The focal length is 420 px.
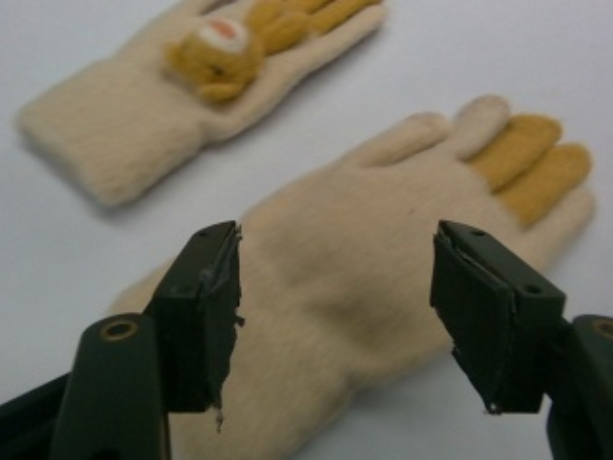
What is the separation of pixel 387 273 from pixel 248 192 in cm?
7.2

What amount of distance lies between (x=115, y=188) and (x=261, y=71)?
8.7cm

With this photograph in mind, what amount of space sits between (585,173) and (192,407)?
0.190 meters

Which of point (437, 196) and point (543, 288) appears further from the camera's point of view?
point (437, 196)

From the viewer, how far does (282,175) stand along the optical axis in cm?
18.7

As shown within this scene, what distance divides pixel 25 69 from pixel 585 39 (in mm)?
312

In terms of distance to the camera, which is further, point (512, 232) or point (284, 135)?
point (284, 135)

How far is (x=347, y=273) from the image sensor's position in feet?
0.482

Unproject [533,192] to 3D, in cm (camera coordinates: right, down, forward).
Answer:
(9.5, -1.6, 17.4)

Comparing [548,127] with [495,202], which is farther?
[548,127]

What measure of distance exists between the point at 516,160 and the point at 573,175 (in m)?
0.028

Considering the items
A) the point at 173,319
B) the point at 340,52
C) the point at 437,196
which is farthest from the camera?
the point at 340,52

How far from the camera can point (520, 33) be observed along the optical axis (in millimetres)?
243

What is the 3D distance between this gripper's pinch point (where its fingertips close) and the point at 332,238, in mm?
39

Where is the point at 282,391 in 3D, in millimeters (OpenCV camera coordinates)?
(-8, 53, 135)

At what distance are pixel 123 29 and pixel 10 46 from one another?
0.059 metres

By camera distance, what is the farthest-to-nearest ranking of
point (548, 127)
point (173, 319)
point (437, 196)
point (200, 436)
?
point (548, 127) → point (437, 196) → point (200, 436) → point (173, 319)

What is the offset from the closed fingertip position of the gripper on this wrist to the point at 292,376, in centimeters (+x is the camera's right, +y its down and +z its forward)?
(-1.2, 4.2, 2.4)

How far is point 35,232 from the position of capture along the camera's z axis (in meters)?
0.167

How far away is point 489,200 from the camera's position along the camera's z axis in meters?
0.169

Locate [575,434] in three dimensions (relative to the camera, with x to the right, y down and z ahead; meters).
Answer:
(0.042, 0.032, 0.065)

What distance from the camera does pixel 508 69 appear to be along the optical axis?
22.8cm

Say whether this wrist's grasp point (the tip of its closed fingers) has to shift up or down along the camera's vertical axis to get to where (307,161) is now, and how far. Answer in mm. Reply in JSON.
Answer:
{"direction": "up", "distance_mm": 38}

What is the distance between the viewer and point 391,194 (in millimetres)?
161

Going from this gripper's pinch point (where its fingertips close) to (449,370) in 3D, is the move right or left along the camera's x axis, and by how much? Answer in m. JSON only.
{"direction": "right", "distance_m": 0.045}

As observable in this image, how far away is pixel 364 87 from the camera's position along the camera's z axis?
0.708ft

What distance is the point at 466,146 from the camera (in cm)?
18.0
